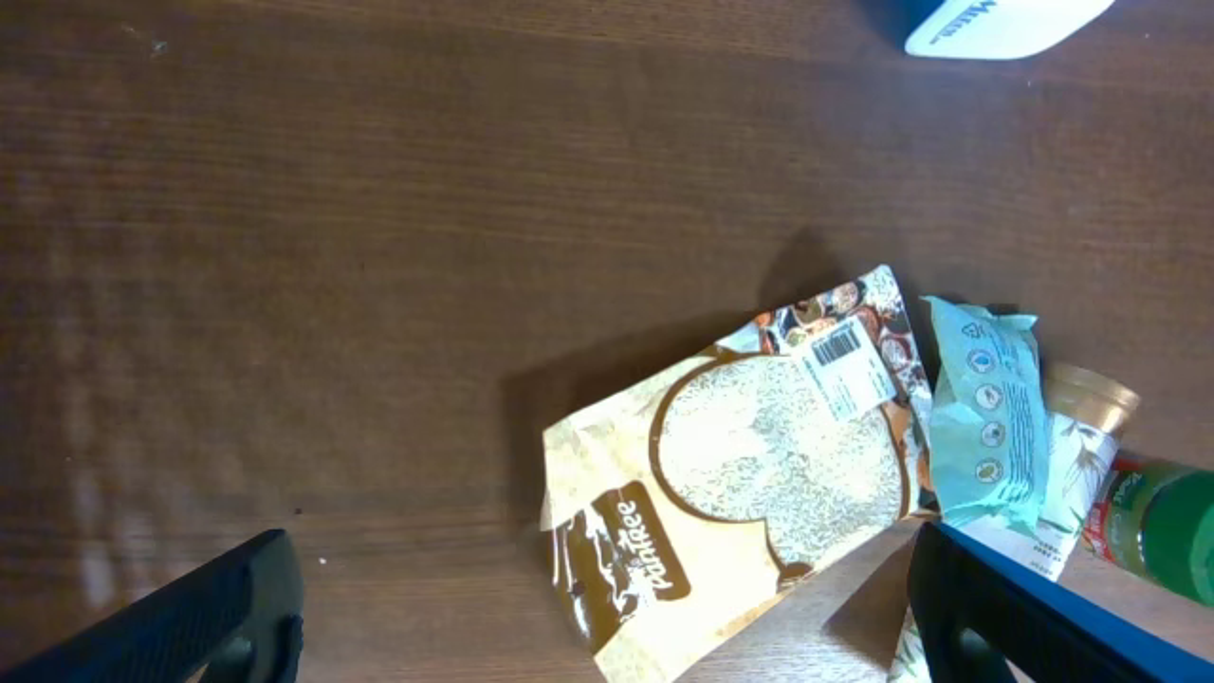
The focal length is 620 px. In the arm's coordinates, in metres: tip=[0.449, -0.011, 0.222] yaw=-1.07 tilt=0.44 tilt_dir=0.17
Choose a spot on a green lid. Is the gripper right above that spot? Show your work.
Green lid: at (1178, 530)
Where the gripper would land: (539, 390)
Offset right in the picture ≈ 0.311 m
Offset up in the picture ≈ -0.062 m
Picture right, in the arm's axes = (cos(yaw), sin(yaw)) = (cos(-1.07), sin(-1.07)) = (0.480, -0.877)
Picture up, in the arm's axes = (-sin(yaw), cos(yaw)) = (0.877, 0.480)
Move = offset right × picture right + offset up × picture up = 0.311 × (0.480, -0.877) + (-0.062) × (0.877, 0.480) = (0.095, -0.303) m
Target = tip + move = (0.449, -0.011) + (0.095, -0.303) = (0.544, -0.314) m
Distance to move = √(0.095² + (-0.303)²) = 0.318 m
Lined up (within 0.02 m)? 0.318 ≥ 0.02, so no
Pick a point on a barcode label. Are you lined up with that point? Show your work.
Barcode label: at (841, 342)
Where the gripper would land: (539, 390)
Offset right in the picture ≈ 0.161 m
Offset up in the picture ≈ 0.027 m
Picture right, in the arm's axes = (cos(yaw), sin(yaw)) = (cos(-1.07), sin(-1.07)) = (0.480, -0.877)
Picture up, in the arm's axes = (-sin(yaw), cos(yaw)) = (0.877, 0.480)
Move = offset right × picture right + offset up × picture up = 0.161 × (0.480, -0.877) + 0.027 × (0.877, 0.480) = (0.101, -0.128) m
Target = tip + move = (0.449, -0.011) + (0.101, -0.128) = (0.550, -0.139) m
Distance to move = √(0.101² + (-0.128)²) = 0.163 m
Lined up (within 0.02 m)? 0.163 ≥ 0.02, so no
